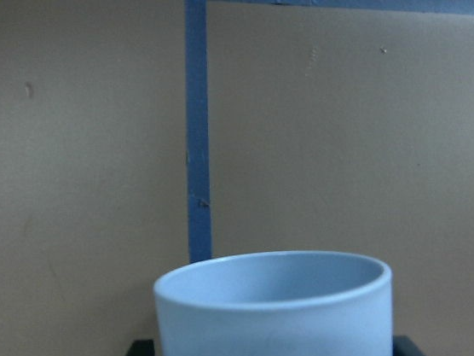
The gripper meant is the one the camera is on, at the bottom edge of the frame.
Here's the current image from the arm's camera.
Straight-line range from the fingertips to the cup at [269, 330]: 5 cm.
